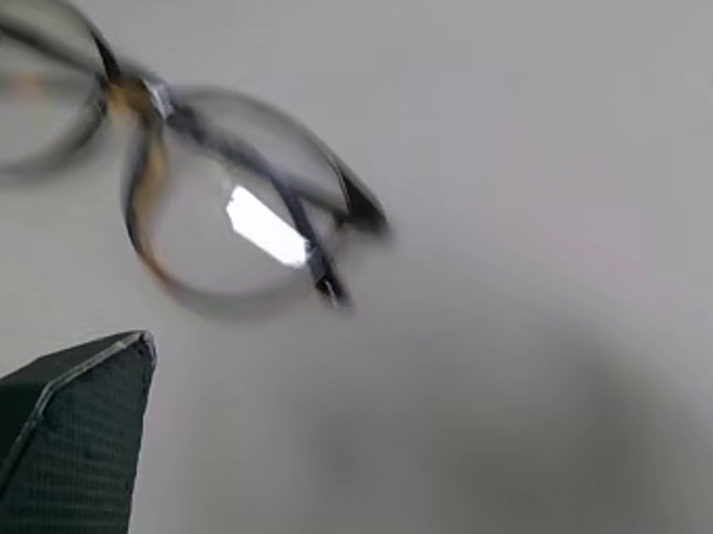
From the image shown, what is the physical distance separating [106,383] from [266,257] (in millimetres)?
119

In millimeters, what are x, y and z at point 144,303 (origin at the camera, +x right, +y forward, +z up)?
(-48, 190, -8)

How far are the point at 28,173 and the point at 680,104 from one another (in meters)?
0.190

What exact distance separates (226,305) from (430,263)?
0.051 meters

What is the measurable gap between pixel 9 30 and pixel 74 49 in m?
0.019

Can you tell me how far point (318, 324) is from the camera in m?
0.192

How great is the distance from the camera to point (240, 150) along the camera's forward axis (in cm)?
22.0

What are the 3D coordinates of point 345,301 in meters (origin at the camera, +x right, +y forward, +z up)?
(-0.002, 0.197, -0.008)

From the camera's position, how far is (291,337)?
0.189 metres

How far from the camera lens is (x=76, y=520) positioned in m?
0.075

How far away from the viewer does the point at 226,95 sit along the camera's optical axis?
0.765 ft

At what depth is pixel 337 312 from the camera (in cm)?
19.5

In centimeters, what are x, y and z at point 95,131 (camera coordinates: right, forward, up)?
(-6.8, 22.0, 3.5)

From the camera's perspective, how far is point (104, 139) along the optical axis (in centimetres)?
21.8

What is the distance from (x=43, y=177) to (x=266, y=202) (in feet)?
0.182

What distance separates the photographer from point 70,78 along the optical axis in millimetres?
229

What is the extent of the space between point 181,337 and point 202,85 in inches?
3.24

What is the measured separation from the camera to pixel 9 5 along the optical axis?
0.243 m
